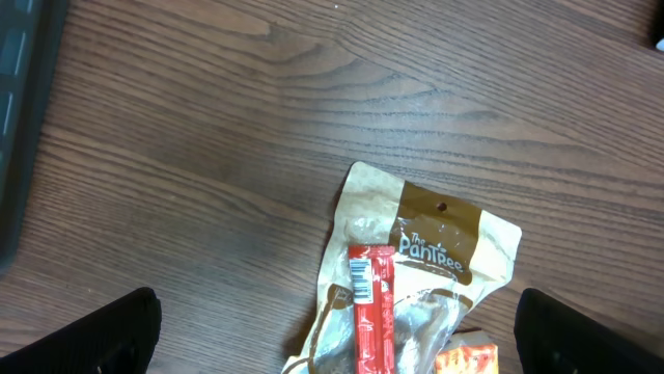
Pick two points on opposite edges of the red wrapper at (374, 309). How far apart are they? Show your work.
Actual span ~ 2.8 cm
Endpoints: (354, 309), (392, 309)
Apparent span = 392 - 354 = 38 px
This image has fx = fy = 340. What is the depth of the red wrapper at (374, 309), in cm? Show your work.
Depth = focal length * actual span / apparent span = 340 * 2.8 / 38 = 25.1 cm
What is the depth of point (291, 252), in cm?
27.3
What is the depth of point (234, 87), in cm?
25.0
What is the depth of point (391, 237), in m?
0.25
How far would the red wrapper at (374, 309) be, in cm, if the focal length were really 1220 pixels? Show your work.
Depth = focal length * actual span / apparent span = 1220 * 2.8 / 38 = 89.9 cm
